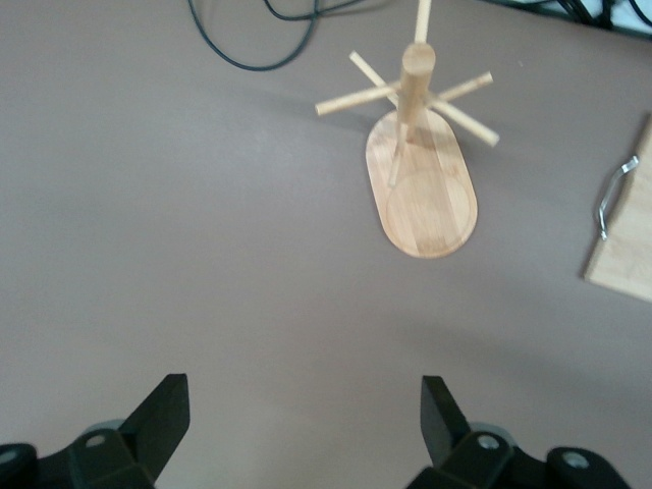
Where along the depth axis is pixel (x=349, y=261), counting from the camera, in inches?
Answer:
Pixel (x=349, y=261) sits about 23.8in away.
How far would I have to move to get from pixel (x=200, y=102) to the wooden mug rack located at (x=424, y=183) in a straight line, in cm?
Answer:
~36.7cm
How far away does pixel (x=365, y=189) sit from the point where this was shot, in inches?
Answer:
Looks like 23.3in.
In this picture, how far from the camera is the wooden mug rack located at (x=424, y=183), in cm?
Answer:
57.0cm or so.
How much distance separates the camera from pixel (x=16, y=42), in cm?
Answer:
About 64.5cm from the camera.
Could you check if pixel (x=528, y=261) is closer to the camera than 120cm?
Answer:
yes
